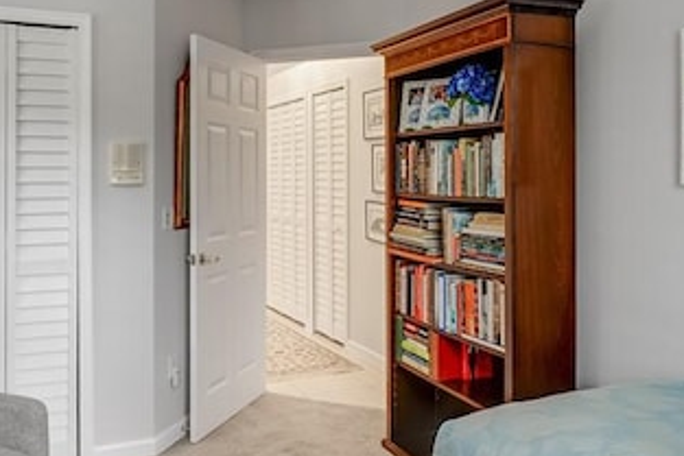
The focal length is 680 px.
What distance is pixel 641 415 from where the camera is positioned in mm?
1709

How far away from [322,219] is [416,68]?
271 cm

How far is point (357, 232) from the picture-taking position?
194 inches

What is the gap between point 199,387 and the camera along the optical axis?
10.8ft

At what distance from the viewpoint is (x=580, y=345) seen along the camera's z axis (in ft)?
8.33

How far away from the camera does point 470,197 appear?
2.61 meters

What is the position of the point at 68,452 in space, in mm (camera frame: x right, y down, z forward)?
(-1205, 981, 2954)

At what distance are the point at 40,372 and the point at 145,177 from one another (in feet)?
3.13

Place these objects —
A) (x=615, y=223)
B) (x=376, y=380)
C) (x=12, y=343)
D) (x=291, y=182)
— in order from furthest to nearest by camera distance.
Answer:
(x=291, y=182) → (x=376, y=380) → (x=12, y=343) → (x=615, y=223)

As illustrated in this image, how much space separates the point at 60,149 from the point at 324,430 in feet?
6.19

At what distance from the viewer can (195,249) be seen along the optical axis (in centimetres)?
320

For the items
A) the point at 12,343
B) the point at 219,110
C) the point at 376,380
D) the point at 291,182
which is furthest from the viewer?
the point at 291,182

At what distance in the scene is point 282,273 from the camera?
614 cm

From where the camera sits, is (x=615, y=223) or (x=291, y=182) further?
(x=291, y=182)

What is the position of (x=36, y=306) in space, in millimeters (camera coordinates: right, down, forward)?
(-1329, 338, 2851)

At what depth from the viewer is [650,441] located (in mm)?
1544

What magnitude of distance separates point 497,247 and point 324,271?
3.00m

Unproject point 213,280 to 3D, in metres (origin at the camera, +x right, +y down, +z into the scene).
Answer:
(-0.66, 0.26, 3.39)

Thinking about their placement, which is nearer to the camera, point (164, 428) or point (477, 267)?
point (477, 267)

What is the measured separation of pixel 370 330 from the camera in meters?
4.79

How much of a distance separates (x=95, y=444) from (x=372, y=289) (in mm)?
2274

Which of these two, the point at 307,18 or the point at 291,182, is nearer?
the point at 307,18

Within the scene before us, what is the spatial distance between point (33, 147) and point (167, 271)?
833mm
